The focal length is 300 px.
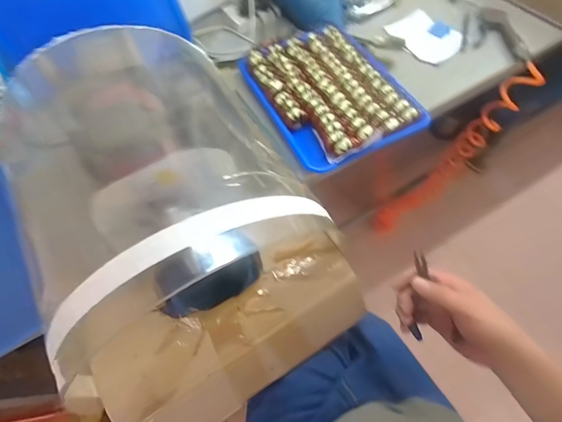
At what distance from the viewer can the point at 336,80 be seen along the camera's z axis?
544 millimetres

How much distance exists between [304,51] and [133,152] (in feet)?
1.363

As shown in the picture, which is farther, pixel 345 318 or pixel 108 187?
pixel 345 318

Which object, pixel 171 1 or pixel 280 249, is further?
pixel 171 1

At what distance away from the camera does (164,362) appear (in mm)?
361

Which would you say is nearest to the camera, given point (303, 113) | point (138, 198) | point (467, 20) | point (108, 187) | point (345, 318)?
point (108, 187)

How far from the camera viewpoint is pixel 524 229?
1.569 m

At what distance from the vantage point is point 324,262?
0.419 m

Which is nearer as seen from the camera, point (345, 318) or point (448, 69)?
point (345, 318)

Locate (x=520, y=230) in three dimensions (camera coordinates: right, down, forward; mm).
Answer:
(1291, 106, 1593)

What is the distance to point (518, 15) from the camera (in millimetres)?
676

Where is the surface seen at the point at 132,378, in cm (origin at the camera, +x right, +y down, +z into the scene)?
(-17.8, 20.1, 35.4)

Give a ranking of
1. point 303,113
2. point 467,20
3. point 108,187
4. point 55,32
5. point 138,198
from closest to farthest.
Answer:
point 108,187, point 138,198, point 303,113, point 55,32, point 467,20

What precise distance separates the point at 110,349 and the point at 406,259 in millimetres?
1122

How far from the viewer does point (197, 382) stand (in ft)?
1.188

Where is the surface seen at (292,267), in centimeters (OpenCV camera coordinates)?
(1.6, 7.9, 41.5)

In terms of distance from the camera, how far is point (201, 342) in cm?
37.4

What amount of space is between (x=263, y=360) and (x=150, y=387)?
0.138m

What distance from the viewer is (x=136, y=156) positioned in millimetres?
331

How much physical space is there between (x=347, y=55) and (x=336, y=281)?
428mm

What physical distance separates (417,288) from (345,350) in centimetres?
18.2

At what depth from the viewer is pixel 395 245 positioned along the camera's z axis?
1204 millimetres

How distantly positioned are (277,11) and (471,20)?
0.424 meters
